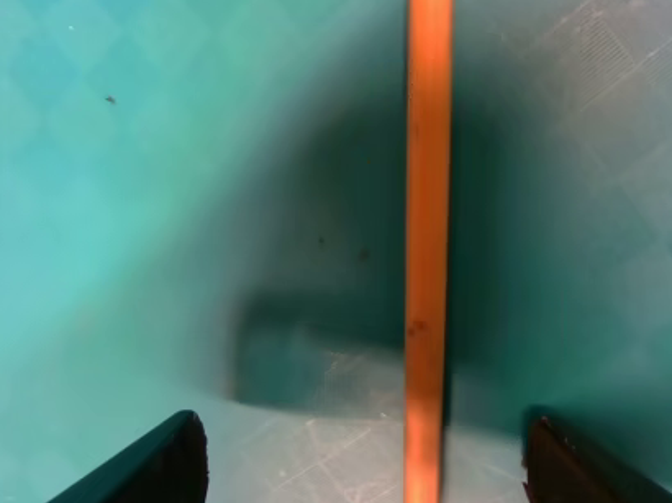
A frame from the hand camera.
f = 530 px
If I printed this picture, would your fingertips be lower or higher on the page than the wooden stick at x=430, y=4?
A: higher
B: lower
B
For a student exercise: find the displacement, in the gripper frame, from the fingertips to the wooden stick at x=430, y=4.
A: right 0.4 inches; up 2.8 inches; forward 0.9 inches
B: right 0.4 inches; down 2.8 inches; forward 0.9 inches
A
